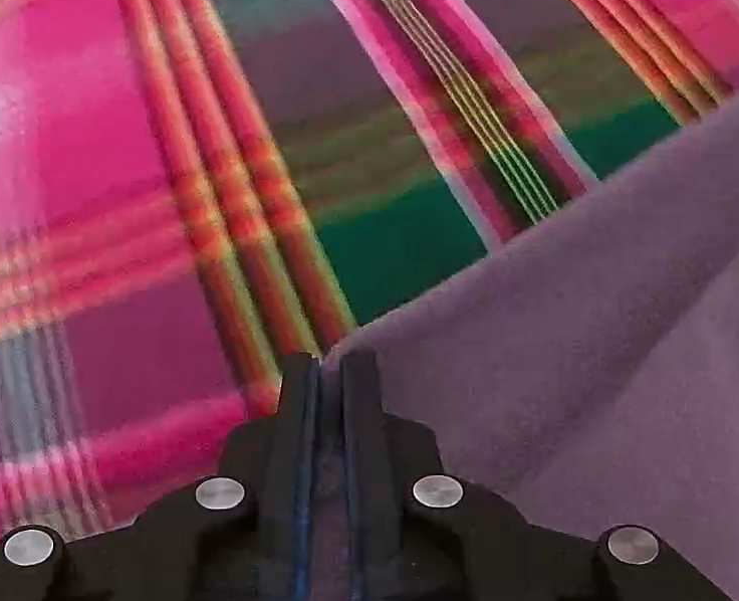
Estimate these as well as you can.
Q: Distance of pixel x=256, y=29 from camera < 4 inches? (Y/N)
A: N
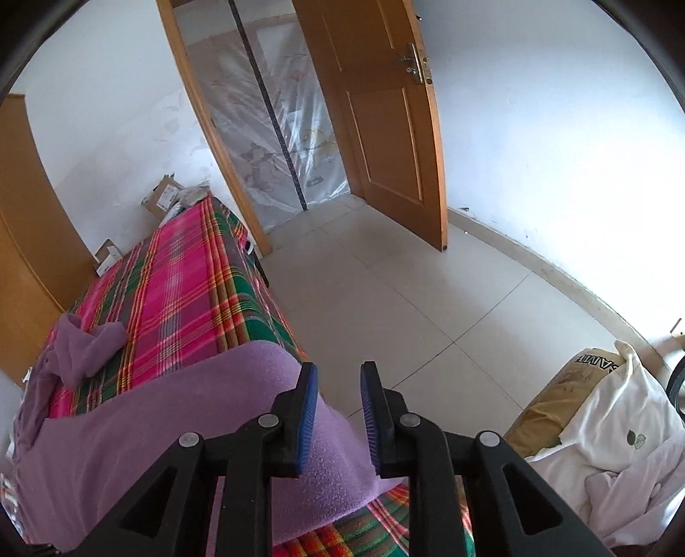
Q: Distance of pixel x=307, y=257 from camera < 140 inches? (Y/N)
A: Y
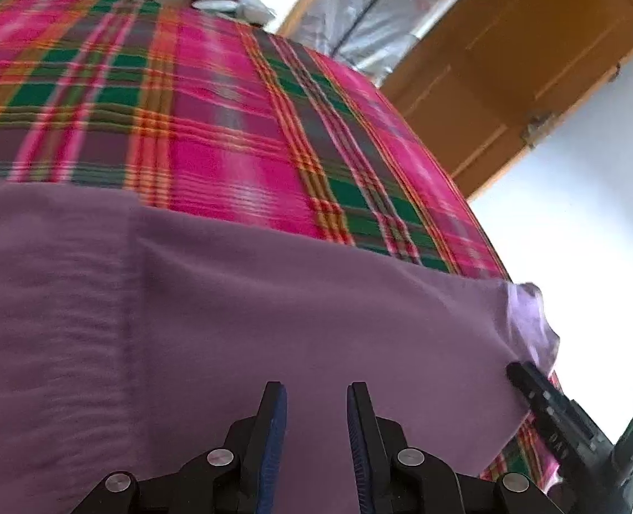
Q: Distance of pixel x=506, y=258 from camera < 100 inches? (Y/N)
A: Y
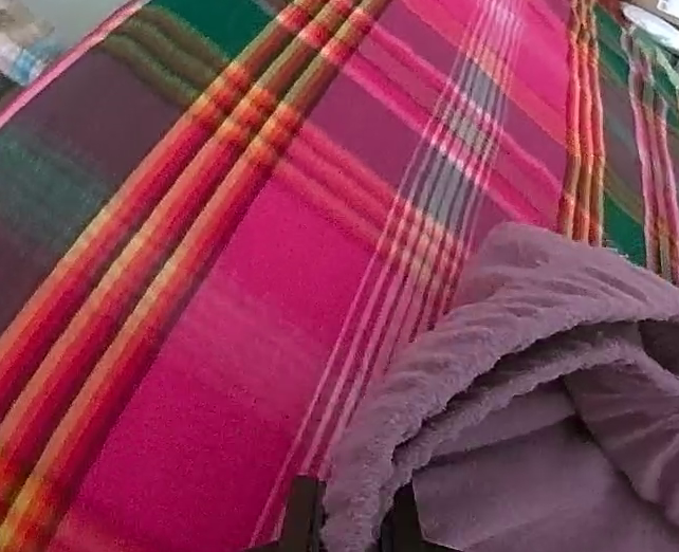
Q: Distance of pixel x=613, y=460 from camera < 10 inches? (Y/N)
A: Y
